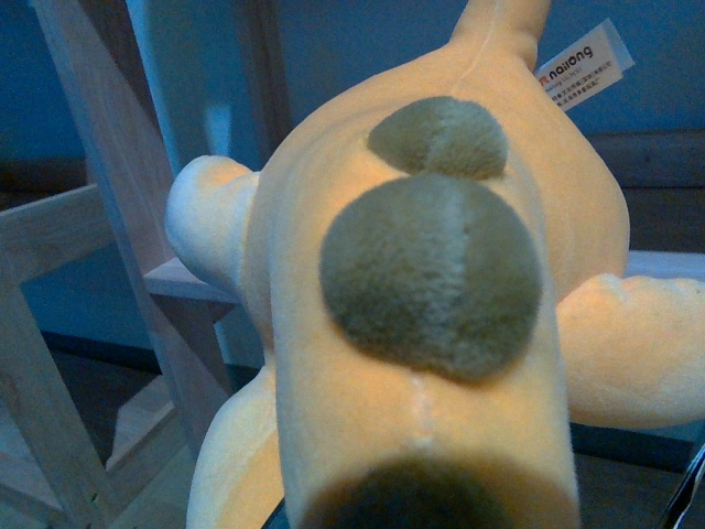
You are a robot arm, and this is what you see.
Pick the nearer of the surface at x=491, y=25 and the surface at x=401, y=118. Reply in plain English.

In the comparison between the surface at x=491, y=25 and the surface at x=401, y=118, the closer to the camera is the surface at x=401, y=118.

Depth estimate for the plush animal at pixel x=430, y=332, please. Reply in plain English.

From the lens, the plush animal at pixel x=430, y=332 is about 55 millimetres away.

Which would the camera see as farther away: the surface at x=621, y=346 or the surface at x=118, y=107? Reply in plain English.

In this photo, of the surface at x=621, y=346 and the surface at x=118, y=107, the more distant one is the surface at x=118, y=107.

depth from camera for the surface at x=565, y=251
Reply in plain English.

The distance from the camera to the surface at x=565, y=251 comes out to 112 millimetres.

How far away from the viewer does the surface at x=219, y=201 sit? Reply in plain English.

The surface at x=219, y=201 appears at a camera distance of 140 millimetres.

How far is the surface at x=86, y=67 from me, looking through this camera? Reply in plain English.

The surface at x=86, y=67 is at a depth of 301 millimetres.

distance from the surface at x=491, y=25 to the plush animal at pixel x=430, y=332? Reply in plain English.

distance from the surface at x=491, y=25 to the plush animal at pixel x=430, y=332 is roughly 134 millimetres

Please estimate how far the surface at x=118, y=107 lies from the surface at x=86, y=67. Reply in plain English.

distance from the surface at x=118, y=107 to the surface at x=86, y=67 is roughly 31 millimetres

